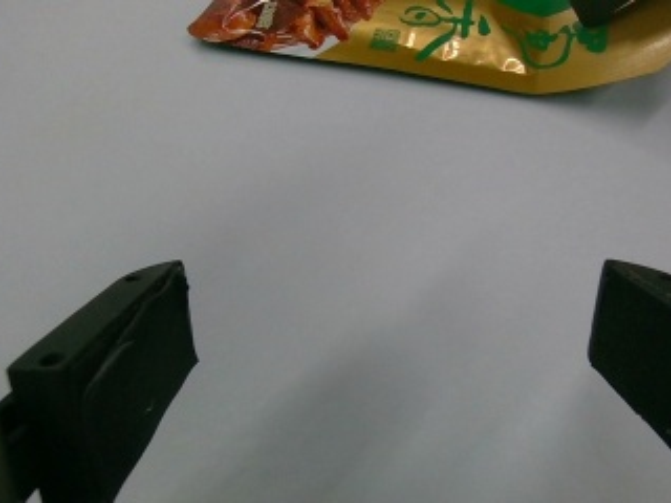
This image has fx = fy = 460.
does the snack packet @ 447,36 sit further than 9 cm away from the lens
Answer in JSON.
Answer: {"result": true}
Does the gap between the lens and pixel 621,89 exceed 11 cm? Answer in JSON.
Answer: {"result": true}
What distance is the pale table @ 321,210 from the camera at, in centimeters? Roughly is fine. Answer in JSON.
Answer: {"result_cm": 18}
What distance separates pixel 418,26 from the camera, in centimeters? Roughly is fine. Answer in JSON.
Answer: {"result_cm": 22}
